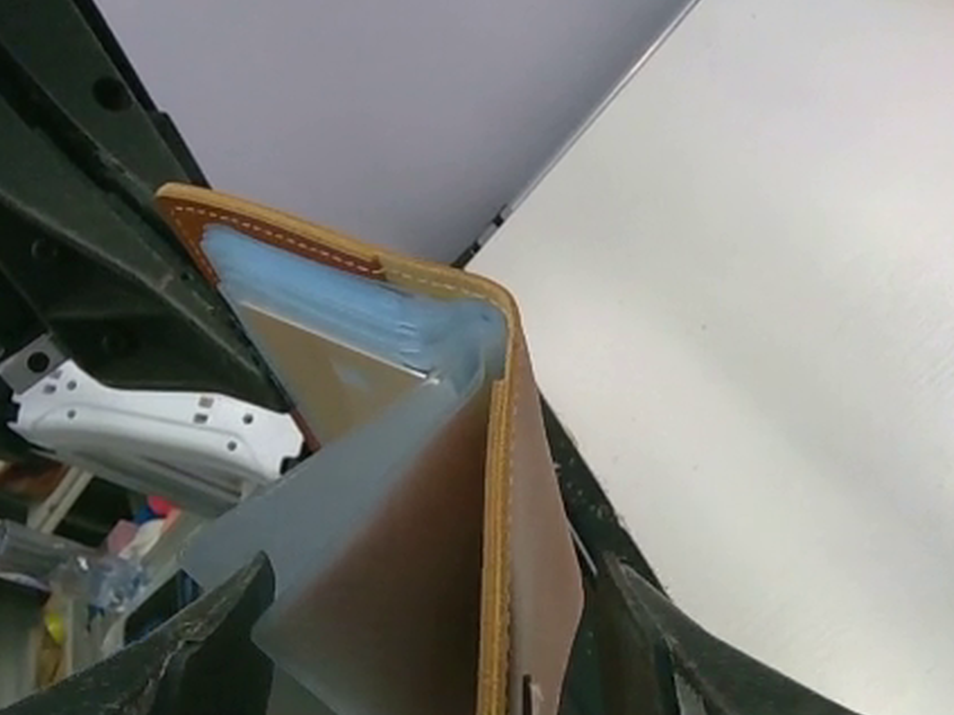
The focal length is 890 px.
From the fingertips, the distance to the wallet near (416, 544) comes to 0.012 meters.
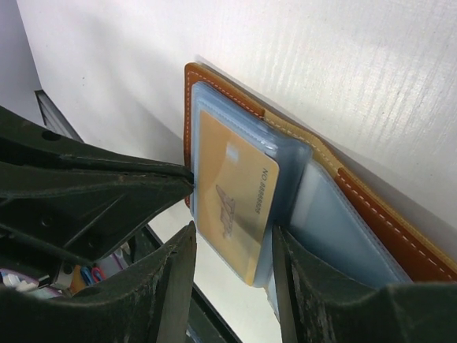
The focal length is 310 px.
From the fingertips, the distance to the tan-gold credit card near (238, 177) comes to 0.027 meters.
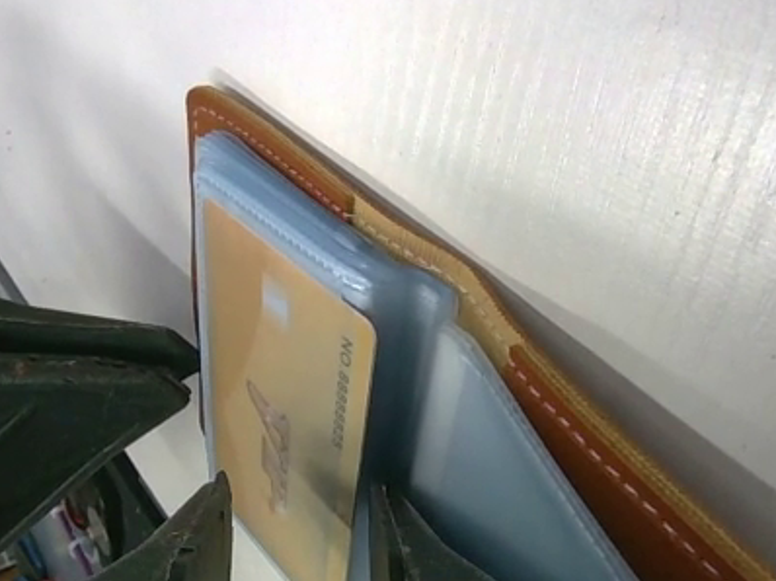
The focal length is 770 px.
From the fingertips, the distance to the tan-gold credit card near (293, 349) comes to 0.031 meters.
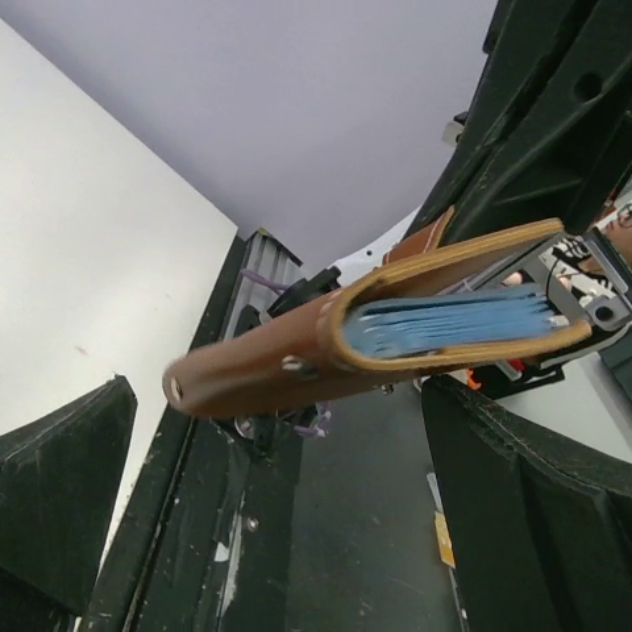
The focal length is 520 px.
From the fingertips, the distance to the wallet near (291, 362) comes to 0.034 meters.
